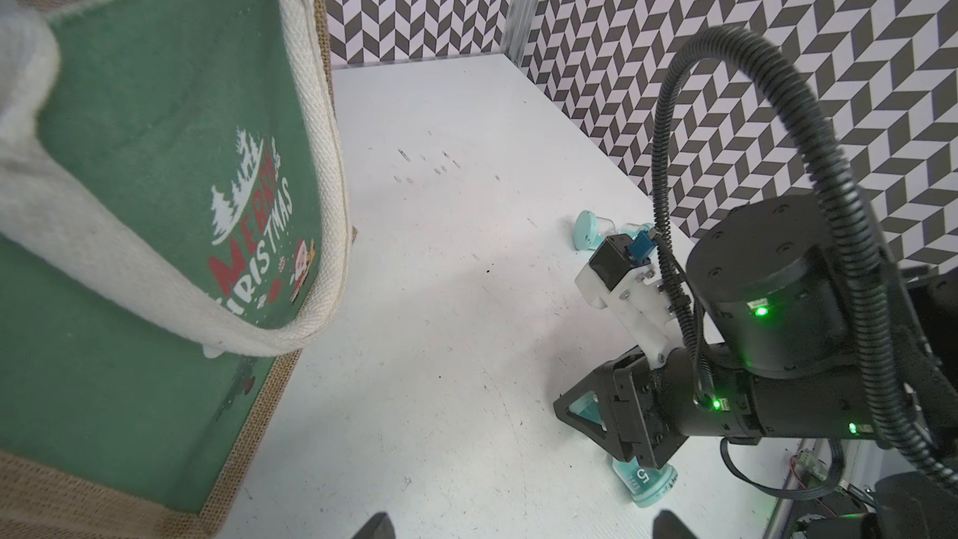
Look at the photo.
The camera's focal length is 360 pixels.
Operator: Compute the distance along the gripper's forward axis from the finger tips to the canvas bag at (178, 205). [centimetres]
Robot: 6.1 cm.
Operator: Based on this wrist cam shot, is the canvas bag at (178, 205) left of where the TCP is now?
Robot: Yes.
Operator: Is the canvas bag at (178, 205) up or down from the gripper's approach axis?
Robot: Up.
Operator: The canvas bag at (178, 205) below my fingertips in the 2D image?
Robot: No.
